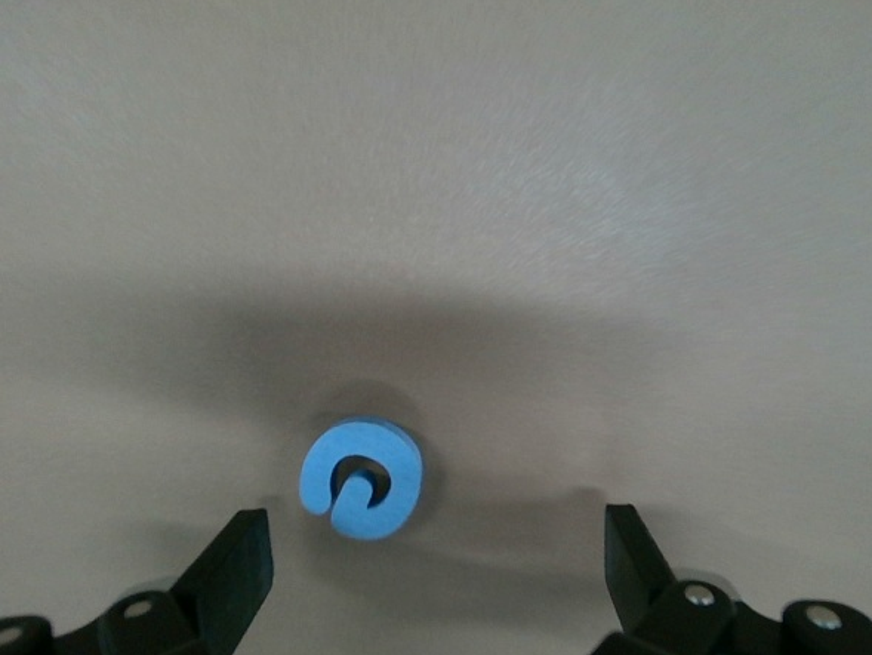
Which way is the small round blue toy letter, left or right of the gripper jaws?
left
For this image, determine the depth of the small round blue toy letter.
146 mm
